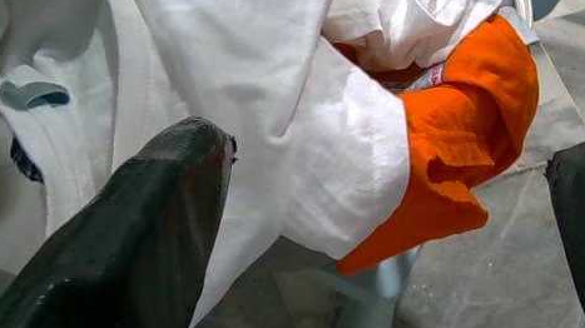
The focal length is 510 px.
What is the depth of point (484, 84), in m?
0.29
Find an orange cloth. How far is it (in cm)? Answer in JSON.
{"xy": [462, 137], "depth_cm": 28.9}
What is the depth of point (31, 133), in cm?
24.3
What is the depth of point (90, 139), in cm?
24.6
